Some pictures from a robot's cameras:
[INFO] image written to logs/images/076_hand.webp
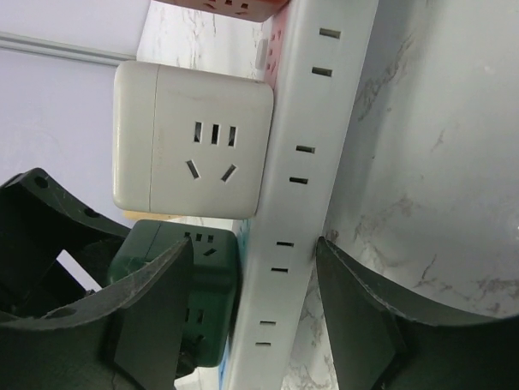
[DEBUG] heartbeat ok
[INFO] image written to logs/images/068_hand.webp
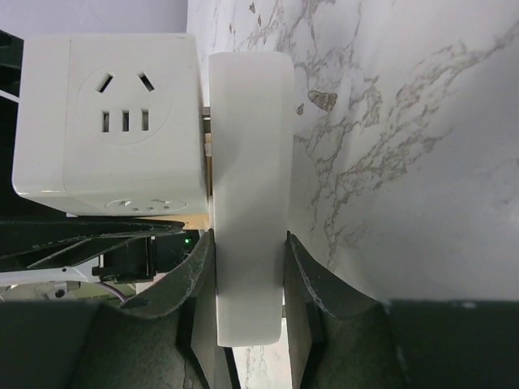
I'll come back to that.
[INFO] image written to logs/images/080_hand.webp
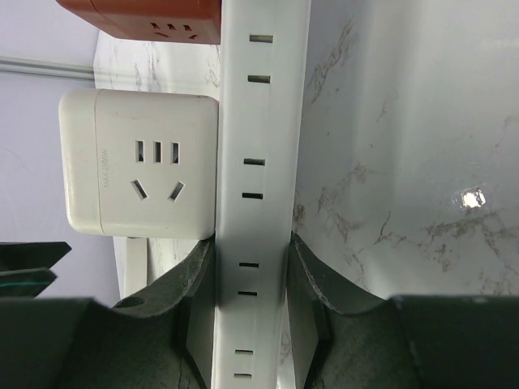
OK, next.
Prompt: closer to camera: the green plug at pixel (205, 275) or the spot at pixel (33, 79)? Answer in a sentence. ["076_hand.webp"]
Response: Between the green plug at pixel (205, 275) and the spot at pixel (33, 79), the one closer to the camera is the green plug at pixel (205, 275).

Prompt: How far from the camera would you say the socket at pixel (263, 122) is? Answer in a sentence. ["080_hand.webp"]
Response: The socket at pixel (263, 122) lies at roughly 4.4 in from the camera.

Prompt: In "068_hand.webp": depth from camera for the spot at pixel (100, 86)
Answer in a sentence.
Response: The estimated depth of the spot at pixel (100, 86) from the camera is 4.0 in.

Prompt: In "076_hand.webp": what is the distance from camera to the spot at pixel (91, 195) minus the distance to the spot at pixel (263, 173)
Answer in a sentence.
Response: The depth of the spot at pixel (91, 195) exceeds that of the spot at pixel (263, 173) by 27.8 in.

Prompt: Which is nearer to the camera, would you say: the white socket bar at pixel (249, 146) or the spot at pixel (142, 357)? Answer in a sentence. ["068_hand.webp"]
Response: When the white socket bar at pixel (249, 146) and the spot at pixel (142, 357) are compared by distance to the camera, the closer is the spot at pixel (142, 357).

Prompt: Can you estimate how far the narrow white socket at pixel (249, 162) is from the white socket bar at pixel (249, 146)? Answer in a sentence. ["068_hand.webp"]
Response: The 3D distance between the white socket bar at pixel (249, 146) and the narrow white socket at pixel (249, 162) comes to 0.2 in.

